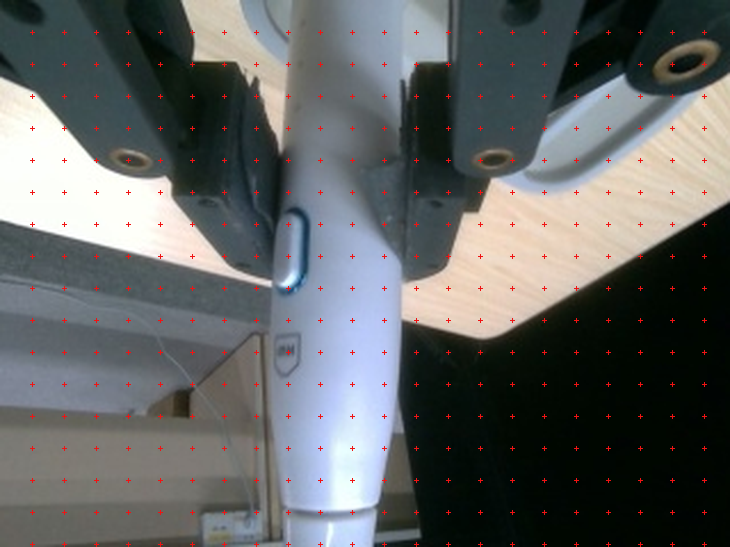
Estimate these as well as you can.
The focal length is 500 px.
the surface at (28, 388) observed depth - 1801 mm
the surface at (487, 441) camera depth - 1096 mm
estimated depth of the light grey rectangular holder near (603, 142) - 190 mm
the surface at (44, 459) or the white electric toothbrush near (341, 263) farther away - the surface at (44, 459)
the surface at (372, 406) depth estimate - 87 mm
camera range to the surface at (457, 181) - 72 mm
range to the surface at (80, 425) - 1291 mm
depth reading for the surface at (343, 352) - 85 mm
